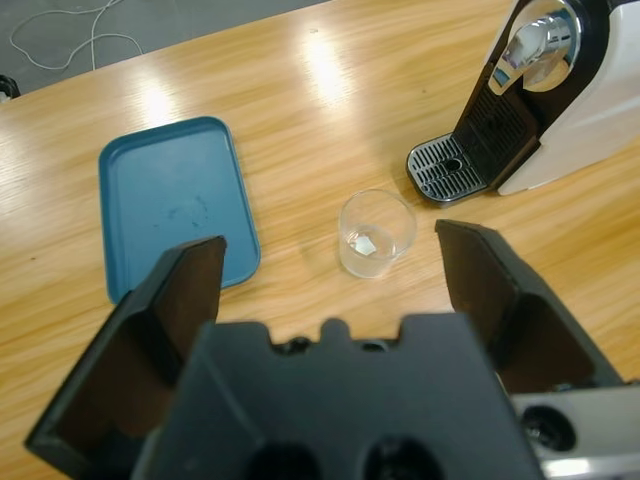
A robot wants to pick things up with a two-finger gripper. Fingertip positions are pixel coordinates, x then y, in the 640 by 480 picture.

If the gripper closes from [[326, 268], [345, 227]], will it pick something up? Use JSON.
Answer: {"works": false, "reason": "blocked"}

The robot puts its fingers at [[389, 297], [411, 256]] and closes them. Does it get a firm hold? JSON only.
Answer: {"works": false, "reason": "blocked"}

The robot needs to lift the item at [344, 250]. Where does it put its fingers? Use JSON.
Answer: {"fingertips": [[347, 282], [375, 243]]}

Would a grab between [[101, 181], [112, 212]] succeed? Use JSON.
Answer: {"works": false, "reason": "too_narrow"}

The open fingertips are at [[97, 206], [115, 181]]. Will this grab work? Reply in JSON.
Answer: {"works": false, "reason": "off_balance"}

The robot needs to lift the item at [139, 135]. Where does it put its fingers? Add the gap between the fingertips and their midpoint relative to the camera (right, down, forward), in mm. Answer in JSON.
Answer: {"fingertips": [[87, 199], [126, 194]], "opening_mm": 50, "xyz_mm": [-275, -78, 370]}

